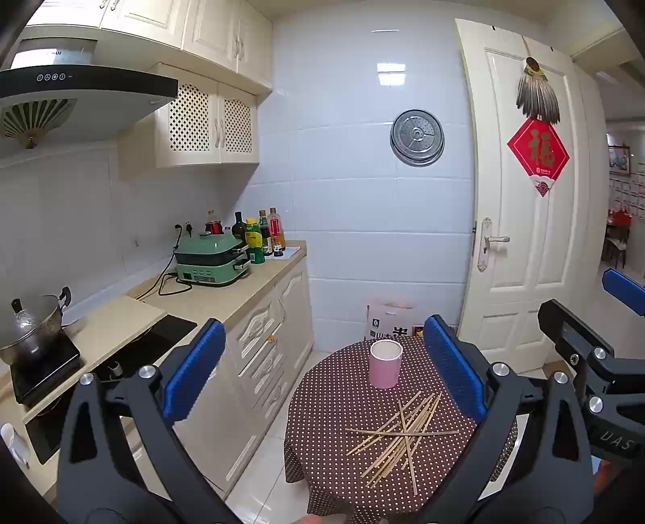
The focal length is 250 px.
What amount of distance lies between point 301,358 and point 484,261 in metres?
1.137

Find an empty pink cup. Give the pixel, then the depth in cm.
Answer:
[385, 363], 52.0 cm

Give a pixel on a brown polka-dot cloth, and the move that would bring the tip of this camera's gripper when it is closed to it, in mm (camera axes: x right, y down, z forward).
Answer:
[334,403], offset (27, 318, 351)

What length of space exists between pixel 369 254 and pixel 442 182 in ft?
1.830

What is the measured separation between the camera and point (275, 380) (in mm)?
1017

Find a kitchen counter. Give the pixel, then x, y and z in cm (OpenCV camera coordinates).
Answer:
[209, 298], at (-41.8, 18.6, 83.5)

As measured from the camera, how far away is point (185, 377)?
0.064 m

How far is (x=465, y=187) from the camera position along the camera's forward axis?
1.117m

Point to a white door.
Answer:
(524, 201)

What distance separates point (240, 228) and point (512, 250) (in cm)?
136.7

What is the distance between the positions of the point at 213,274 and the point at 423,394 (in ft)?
2.801

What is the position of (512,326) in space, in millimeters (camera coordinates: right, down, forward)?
(1086, 451, 1055)

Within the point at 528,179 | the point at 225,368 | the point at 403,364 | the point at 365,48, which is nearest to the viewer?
the point at 403,364

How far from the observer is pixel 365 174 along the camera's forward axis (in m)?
1.228

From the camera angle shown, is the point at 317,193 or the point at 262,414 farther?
the point at 317,193

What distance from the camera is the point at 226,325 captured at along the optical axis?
27.64 inches

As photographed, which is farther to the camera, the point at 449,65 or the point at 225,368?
the point at 449,65

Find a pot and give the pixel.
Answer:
(32,326)

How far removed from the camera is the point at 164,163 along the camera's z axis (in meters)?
0.687

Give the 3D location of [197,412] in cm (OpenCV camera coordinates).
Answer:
(-36.0, 47.4, 52.5)

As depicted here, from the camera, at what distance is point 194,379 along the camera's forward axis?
0.069m

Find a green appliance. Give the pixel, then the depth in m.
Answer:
[209, 258], 0.920 m

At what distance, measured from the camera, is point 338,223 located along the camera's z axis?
133.6 centimetres
